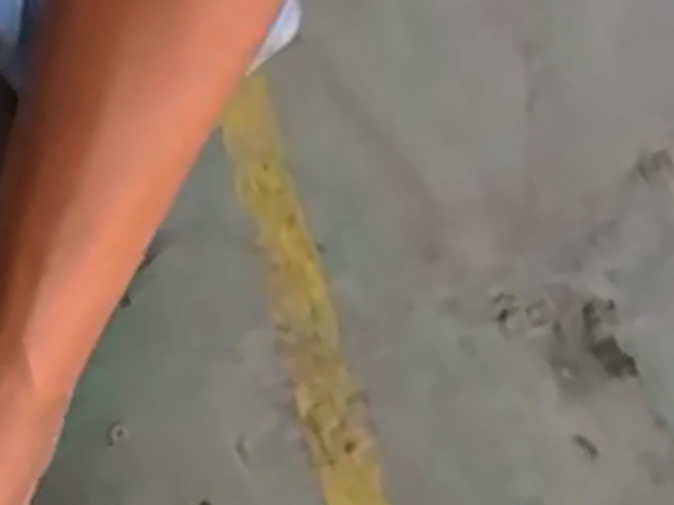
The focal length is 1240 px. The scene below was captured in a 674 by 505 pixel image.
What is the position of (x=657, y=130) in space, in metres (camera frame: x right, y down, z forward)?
(0.273, -0.107, 1.121)

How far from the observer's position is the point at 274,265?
40.77 inches

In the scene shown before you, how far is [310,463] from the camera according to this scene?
3.274 feet

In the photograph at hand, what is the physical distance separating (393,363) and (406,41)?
0.941 feet

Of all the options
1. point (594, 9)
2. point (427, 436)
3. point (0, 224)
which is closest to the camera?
point (0, 224)

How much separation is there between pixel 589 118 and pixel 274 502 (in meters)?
0.44

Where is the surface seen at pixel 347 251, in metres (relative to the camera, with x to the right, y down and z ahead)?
(0.008, -0.001, 1.049)

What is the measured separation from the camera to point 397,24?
1.11 meters

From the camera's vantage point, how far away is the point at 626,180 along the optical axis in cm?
112.4

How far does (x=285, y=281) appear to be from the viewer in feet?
3.39

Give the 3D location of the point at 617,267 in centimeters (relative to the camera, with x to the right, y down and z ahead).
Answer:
(23.1, 1.0, 109.6)

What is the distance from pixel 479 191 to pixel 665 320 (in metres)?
0.18

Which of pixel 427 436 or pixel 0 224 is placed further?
pixel 427 436

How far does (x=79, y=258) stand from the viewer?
1.325 feet

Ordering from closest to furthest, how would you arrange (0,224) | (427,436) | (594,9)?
1. (0,224)
2. (427,436)
3. (594,9)

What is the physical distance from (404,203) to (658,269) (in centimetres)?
21.6

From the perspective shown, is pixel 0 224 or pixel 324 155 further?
pixel 324 155

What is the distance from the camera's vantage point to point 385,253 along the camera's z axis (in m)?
1.05

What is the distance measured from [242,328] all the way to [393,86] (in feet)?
0.84

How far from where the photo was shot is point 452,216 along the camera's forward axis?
1078 mm

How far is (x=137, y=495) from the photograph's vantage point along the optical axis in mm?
970

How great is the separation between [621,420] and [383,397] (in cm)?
19.2
